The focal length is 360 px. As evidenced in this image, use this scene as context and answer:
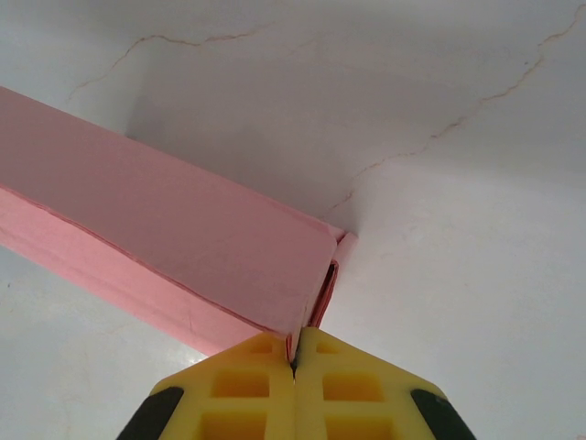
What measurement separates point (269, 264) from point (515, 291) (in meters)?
0.15

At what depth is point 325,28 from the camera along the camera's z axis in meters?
0.19

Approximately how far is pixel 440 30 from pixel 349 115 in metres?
0.06

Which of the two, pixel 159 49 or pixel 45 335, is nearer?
pixel 159 49

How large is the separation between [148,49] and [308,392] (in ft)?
0.73

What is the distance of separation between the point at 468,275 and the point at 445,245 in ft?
0.06

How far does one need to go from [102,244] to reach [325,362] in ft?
0.21

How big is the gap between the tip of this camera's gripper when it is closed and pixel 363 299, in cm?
10.8

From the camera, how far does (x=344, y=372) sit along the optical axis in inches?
2.78

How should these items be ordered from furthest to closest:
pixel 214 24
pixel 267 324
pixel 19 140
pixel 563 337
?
pixel 214 24 > pixel 563 337 > pixel 19 140 > pixel 267 324

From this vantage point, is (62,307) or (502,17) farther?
(62,307)

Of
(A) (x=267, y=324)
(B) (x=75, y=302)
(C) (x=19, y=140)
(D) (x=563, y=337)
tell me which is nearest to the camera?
(A) (x=267, y=324)

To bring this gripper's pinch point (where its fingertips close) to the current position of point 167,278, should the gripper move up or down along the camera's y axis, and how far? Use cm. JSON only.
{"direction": "up", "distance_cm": 1.9}

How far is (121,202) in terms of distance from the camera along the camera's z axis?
0.10 metres

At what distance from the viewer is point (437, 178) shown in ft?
0.60

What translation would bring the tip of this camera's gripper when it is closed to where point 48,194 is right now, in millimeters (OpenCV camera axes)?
(-69, -41, 6)

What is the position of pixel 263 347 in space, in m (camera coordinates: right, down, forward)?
(-0.006, 0.028, 0.080)

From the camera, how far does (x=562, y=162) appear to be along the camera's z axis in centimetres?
17.0

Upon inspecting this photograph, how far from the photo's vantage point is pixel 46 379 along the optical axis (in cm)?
24.7

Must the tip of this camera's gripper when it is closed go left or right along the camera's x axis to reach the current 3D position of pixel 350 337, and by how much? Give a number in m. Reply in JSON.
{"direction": "right", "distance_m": 0.031}

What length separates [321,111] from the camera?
0.641 feet

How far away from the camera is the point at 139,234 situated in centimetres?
9.5

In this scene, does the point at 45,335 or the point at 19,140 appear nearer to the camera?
the point at 19,140

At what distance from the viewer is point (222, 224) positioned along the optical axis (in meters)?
0.10

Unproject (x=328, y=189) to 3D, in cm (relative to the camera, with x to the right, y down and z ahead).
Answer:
(2.0, -1.7, 19.7)

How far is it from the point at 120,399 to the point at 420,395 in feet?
0.77

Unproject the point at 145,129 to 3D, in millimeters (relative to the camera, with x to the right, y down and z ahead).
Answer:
(-90, -55, 220)
